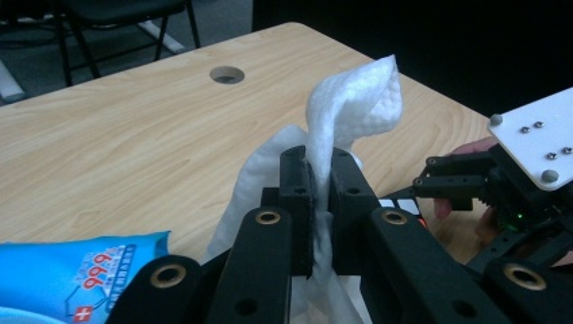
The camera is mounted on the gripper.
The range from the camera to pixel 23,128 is 29.8 centimetres.
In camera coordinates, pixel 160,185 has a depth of 27.4 centimetres.
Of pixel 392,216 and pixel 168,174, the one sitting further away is pixel 168,174.
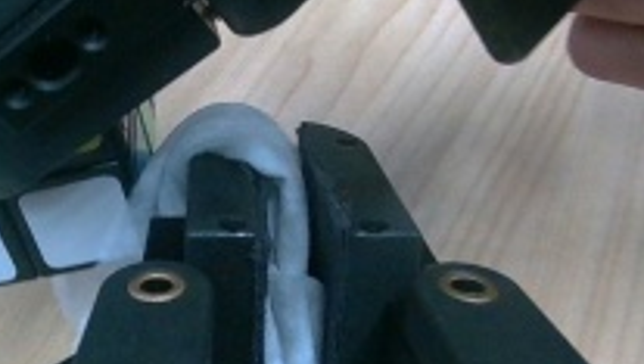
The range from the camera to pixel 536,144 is 20.3 centimetres.
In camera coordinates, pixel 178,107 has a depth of 22.4 centimetres.
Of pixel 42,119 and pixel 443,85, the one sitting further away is pixel 443,85.
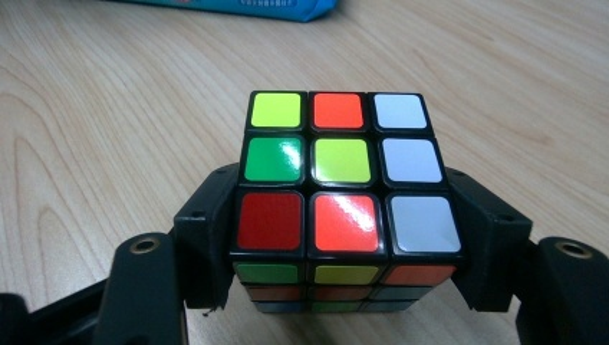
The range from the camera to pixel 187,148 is 15.6 centimetres.
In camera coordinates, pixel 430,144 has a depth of 7.7 centimetres.
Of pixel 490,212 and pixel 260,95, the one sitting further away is pixel 260,95.
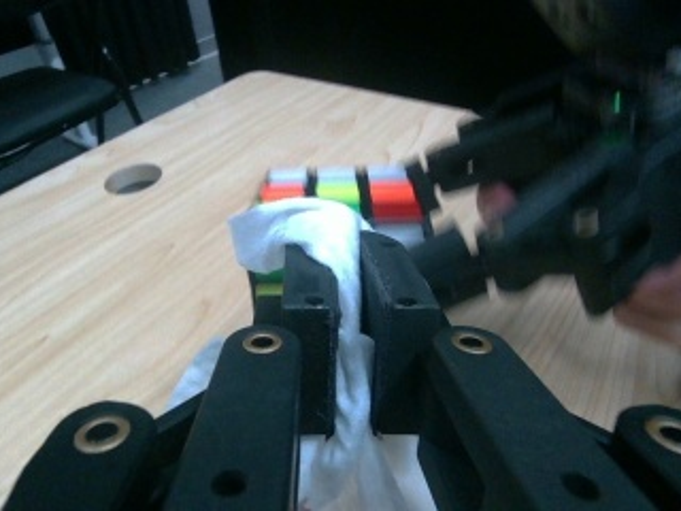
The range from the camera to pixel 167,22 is 207.9 centimetres.
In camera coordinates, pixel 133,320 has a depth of 25.9 centimetres.
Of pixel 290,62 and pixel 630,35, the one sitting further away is pixel 290,62.
